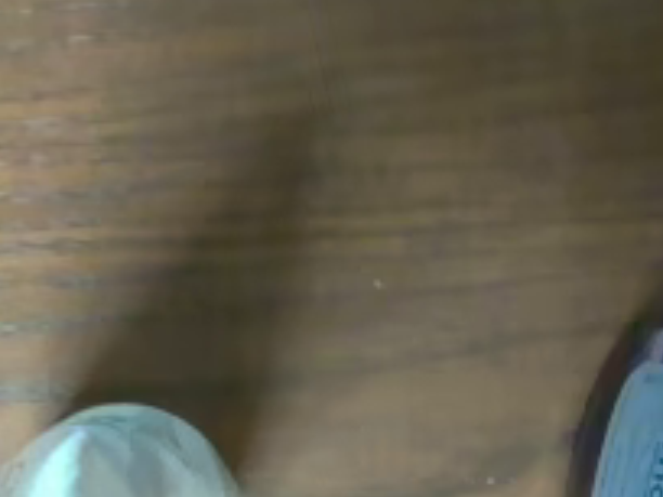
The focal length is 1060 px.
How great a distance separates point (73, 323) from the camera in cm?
24.5

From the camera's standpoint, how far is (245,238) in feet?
0.826

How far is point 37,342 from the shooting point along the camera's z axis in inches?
9.59

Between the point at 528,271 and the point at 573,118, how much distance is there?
0.122 ft

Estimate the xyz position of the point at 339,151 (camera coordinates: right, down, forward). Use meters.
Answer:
(0.001, -0.023, 0.256)

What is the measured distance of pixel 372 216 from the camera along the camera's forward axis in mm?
256

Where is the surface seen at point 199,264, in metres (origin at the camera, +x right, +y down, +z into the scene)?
(-0.032, 0.004, 0.250)

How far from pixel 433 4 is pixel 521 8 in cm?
2.0

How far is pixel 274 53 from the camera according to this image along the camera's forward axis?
10.08 inches

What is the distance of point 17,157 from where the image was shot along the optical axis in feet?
0.807

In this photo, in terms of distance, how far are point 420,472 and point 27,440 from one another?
92mm

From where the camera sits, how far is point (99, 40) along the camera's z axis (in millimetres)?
251

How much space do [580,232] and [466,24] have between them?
5.5 cm

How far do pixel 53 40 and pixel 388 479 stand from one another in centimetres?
13.1

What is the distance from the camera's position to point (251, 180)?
0.830 feet

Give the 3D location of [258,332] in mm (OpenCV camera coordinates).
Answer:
(-18, 20, 251)

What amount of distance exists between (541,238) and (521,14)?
0.173 ft

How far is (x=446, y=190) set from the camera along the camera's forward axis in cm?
25.9
